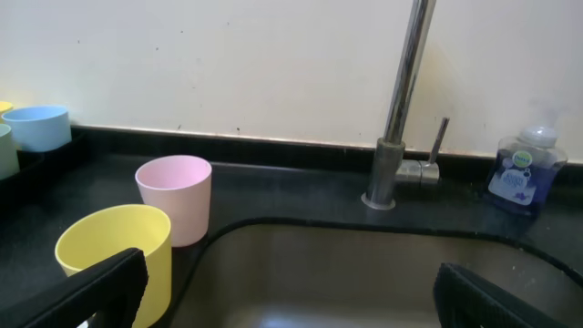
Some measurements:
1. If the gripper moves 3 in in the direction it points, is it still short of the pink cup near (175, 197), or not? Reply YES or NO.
YES
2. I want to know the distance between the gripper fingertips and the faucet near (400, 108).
13.1 in in a straight line.
